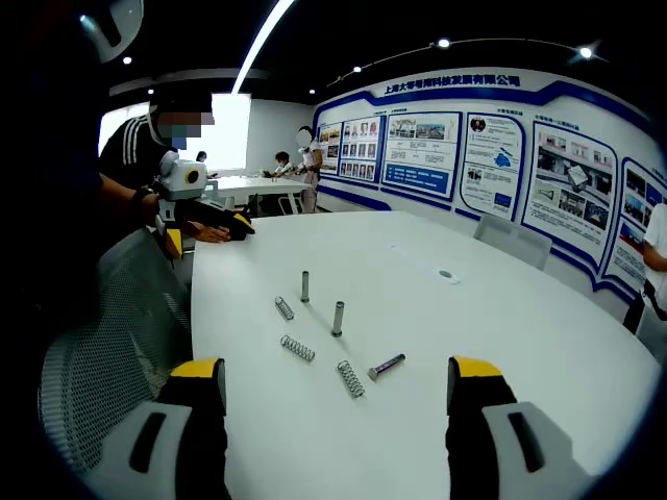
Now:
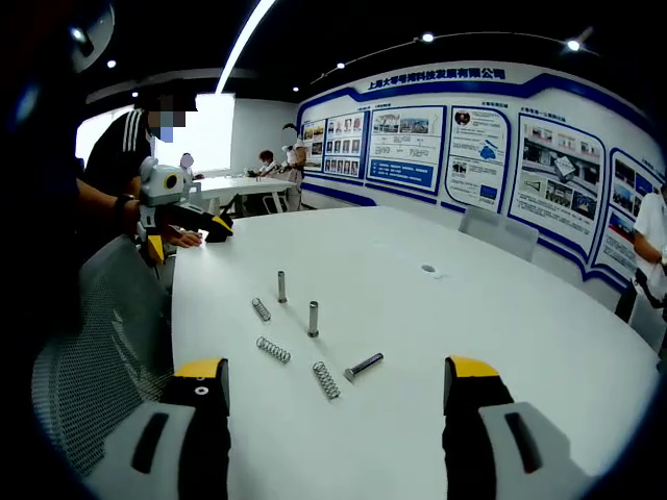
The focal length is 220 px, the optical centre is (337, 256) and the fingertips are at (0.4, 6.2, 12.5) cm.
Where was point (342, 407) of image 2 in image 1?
[365, 406]
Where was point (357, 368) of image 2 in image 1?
[381, 367]
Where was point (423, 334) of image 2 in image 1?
[441, 336]
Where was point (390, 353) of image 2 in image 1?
[411, 352]
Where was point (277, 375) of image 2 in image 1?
[300, 373]
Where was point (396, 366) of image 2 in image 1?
[417, 366]
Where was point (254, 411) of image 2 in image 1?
[271, 409]
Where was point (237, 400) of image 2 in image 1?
[254, 398]
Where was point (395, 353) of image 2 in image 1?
[415, 352]
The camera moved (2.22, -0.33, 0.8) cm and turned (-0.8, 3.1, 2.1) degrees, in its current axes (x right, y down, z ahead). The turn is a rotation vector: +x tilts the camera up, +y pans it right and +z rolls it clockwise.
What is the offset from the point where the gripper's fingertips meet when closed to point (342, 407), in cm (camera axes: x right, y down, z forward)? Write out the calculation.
Same point in image 1: (365, 406)
Lens distortion: too large to triangulate
Estimated depth ≈ 20.6 cm
Right of the camera ≈ 0.6 cm
Down from the camera ≈ 17.1 cm
Offset = (right, down, depth) - fingertips = (0.6, 17.1, 20.6) - (0.4, 6.2, 12.5) = (0.2, 10.9, 8.1) cm
Between the fingers? no
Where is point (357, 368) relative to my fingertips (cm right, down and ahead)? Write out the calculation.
Same point in image 1: (381, 367)
Lens distortion: too large to triangulate
Estimated depth ≈ 24.9 cm
Right of the camera ≈ 2.6 cm
Down from the camera ≈ 14.0 cm
Offset = (right, down, depth) - fingertips = (2.6, 14.0, 24.9) - (0.4, 6.2, 12.5) = (2.2, 7.8, 12.4) cm
Between the fingers? no
